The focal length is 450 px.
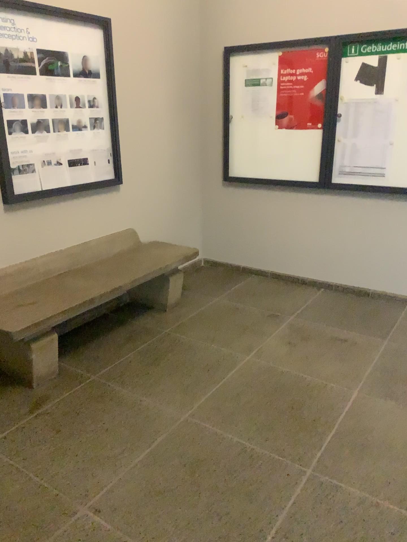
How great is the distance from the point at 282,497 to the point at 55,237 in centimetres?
216

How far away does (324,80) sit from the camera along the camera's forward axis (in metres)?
3.48

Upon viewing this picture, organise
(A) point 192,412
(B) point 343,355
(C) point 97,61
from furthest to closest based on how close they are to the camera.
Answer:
(C) point 97,61 → (B) point 343,355 → (A) point 192,412

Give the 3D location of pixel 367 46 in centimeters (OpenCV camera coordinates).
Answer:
(119, -158, 325)

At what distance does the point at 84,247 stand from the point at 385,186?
2312mm

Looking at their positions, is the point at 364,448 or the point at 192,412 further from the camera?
the point at 192,412

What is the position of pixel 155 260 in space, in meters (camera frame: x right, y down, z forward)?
(-0.36, -0.03, 3.38)

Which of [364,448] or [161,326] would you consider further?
[161,326]

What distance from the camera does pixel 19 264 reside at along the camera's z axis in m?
2.87

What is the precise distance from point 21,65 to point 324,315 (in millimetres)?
2647

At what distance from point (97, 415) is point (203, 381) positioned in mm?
634

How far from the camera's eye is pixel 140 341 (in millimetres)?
3096

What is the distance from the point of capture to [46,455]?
2.07 metres

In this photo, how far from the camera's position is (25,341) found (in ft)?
7.84

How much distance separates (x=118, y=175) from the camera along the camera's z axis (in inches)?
134

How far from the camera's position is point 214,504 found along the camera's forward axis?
180cm

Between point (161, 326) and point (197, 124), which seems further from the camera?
point (197, 124)

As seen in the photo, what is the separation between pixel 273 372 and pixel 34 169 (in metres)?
1.94

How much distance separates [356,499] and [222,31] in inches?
143

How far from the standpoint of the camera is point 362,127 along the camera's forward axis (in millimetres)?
3410

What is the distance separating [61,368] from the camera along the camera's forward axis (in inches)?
109

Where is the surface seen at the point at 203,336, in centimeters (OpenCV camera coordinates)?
(1, 50, 314)

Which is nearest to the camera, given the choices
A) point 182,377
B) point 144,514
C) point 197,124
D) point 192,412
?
point 144,514
